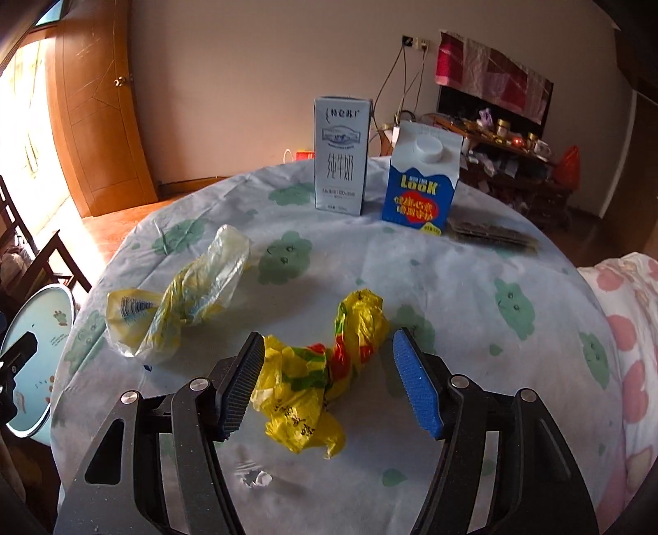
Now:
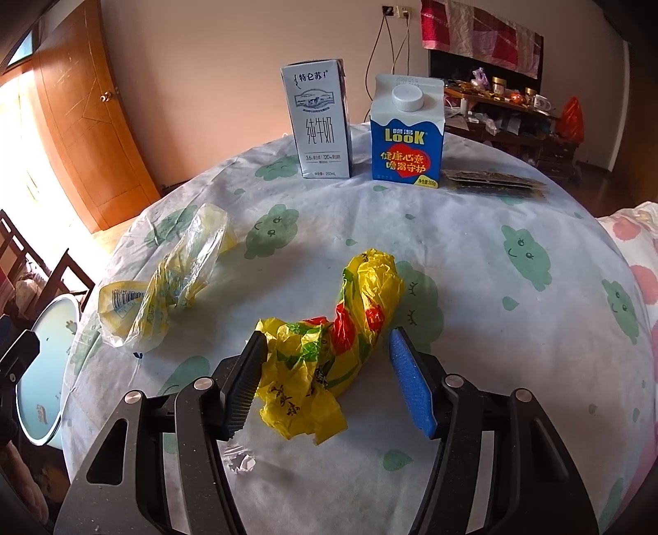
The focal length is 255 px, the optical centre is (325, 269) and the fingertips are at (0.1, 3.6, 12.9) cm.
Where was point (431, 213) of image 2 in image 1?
[434, 261]
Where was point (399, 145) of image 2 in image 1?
[413, 192]
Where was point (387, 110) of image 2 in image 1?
[407, 158]
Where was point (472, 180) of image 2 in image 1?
[474, 233]
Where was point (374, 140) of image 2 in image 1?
[390, 184]
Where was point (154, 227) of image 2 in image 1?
[163, 234]
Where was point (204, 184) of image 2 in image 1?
[216, 199]
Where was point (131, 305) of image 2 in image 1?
[142, 315]
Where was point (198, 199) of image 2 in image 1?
[211, 213]
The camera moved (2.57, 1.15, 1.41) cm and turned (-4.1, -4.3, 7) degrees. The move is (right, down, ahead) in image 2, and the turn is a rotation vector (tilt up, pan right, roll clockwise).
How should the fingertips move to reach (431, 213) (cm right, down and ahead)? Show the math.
Match in image 1: (434, 261)
Lens distortion: small
With the camera's turn undone = (434, 261) rotated by (4.1, 4.3, -7) degrees = (455, 227)
Shift in x = 455 - 431 = 24 px
Pixels from centre = 455 - 325 = 130 px
Depth = (focal length * move right - pixels from centre * move ahead) / shift = (255 * 2.57 - 130 * 1.41) / 24 = (655.35 - 183.3) / 24 = 472.05 / 24 = 19.7 cm
Right of the camera ≈ 8.9 cm
Down from the camera ≈ -4.7 cm
From the fingertips = (right, down, depth) - fingertips = (8.9, -4.7, 19.7) - (0.1, 3.6, 12.9) = (8.8, -8.3, 6.8) cm
Between the fingers? no
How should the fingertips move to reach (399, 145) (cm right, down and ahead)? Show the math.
Match in image 1: (413, 192)
Lens distortion: too large to triangulate
Estimated depth ≈ 22.1 cm
Right of the camera ≈ 7.3 cm
Down from the camera ≈ -12.3 cm
From the fingertips = (right, down, depth) - fingertips = (7.3, -12.3, 22.1) - (0.1, 3.6, 12.9) = (7.2, -15.9, 9.2) cm
Between the fingers? no
